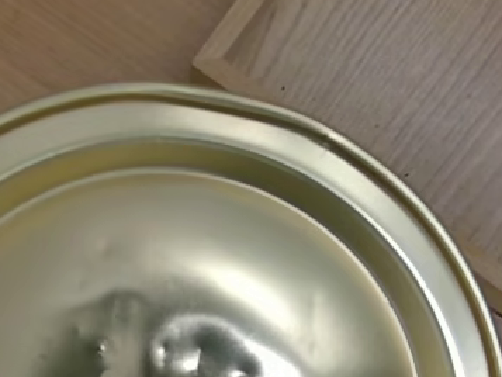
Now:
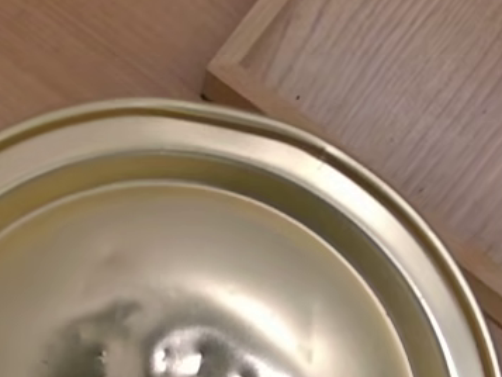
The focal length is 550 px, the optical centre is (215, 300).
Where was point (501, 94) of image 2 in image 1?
[486, 78]
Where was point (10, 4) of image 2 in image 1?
[6, 7]
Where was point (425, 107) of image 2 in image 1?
[409, 93]
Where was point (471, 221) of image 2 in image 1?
[457, 204]
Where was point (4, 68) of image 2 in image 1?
[2, 68]
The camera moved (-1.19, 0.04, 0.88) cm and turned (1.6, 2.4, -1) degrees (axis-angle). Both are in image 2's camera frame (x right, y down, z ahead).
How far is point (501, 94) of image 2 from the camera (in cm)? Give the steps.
Match in image 1: (486, 78)
Lens distortion: small
Corrected for the turn = (486, 78) rotated by (-1.6, -2.4, 1) degrees = (459, 104)
Parallax in x = 459 − 501 = -42 px
Pixels from centre = 459 − 215 = 244 px
Depth = (focal length × move right − pixels from centre × move ahead) / parallax = (550 × (-1.19) − 244 × 0.88) / (-42) = (-654.5 − 214.72) / (-42) = -869.22 / (-42) = 20.7 cm
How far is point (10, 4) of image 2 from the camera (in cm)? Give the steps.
Match in image 1: (6, 7)
Lens distortion: too large to triangulate
Depth ≈ 20.1 cm
